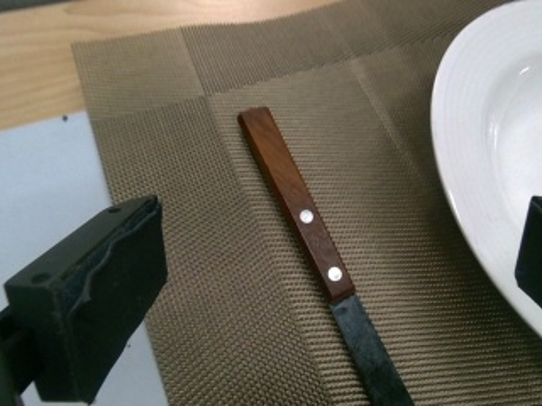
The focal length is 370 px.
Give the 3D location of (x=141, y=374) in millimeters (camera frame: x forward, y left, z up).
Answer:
(143, 49, -65)

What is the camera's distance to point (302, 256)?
0.17 meters

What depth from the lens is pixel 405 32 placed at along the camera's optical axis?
0.739 ft

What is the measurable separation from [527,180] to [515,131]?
29 mm

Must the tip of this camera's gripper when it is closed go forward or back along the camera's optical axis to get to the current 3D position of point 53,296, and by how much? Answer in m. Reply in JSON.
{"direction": "back", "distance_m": 0.051}

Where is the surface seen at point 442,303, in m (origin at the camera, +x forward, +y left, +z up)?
(0.160, -0.078, -0.046)

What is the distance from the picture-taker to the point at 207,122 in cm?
19.0

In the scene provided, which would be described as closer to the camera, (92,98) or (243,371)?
(243,371)

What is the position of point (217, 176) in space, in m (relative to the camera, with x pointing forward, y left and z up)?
(0.179, 0.025, 0.013)

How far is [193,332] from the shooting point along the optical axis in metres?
0.15

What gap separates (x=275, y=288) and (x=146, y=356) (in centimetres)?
5.6

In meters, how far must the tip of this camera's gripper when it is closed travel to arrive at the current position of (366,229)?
0.07

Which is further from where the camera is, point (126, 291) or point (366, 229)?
point (366, 229)

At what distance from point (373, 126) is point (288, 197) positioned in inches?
2.70

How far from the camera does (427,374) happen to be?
0.484ft

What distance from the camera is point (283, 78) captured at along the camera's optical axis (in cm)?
20.4

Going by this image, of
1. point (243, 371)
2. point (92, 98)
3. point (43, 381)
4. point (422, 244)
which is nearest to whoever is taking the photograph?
point (43, 381)

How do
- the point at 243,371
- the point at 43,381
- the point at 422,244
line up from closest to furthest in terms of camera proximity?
the point at 43,381 < the point at 243,371 < the point at 422,244

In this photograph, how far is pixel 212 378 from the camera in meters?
0.14

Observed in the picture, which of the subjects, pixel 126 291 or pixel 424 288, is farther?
pixel 424 288

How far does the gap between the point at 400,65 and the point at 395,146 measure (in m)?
0.06

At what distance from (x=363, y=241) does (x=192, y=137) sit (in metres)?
0.10

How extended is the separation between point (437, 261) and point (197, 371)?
116 millimetres

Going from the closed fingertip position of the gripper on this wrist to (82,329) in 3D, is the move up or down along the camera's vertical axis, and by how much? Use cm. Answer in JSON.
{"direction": "down", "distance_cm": 2.0}

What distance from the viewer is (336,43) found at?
0.22 meters

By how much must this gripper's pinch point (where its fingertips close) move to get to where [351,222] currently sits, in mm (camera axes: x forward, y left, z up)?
(63, -19, -7)

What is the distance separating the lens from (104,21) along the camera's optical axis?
233 mm
